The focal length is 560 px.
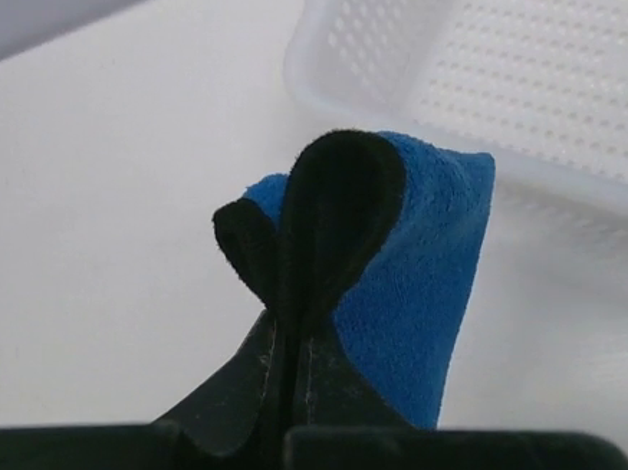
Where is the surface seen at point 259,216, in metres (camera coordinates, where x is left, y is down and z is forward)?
(0.012, -0.004, 0.124)

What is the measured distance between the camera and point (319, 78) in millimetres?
318

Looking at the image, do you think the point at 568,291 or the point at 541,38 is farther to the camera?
the point at 541,38

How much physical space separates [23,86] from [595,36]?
1.620 feet

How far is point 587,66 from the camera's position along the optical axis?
35.8 centimetres

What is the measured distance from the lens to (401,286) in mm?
148

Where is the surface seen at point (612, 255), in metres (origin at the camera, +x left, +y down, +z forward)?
(-0.173, 0.012, 0.320)

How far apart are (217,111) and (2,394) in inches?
11.12

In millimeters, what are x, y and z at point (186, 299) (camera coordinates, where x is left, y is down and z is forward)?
(93, 47, 409)

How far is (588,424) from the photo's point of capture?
298 millimetres

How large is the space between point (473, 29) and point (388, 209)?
0.327m

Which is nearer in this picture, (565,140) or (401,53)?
(565,140)

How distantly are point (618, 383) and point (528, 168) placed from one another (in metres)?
0.140

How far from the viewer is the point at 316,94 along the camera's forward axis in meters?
0.304

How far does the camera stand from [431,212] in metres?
0.140

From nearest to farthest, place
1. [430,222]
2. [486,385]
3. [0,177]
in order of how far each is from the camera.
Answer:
[430,222] → [486,385] → [0,177]

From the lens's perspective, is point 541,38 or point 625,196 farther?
point 541,38

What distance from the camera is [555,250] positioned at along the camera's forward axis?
33.2 centimetres

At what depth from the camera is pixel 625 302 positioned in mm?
311

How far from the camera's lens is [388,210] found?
0.115 meters

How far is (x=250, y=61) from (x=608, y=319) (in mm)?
320

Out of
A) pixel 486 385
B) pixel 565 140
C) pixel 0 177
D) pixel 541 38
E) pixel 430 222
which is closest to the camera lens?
pixel 430 222

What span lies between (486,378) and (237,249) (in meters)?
0.241
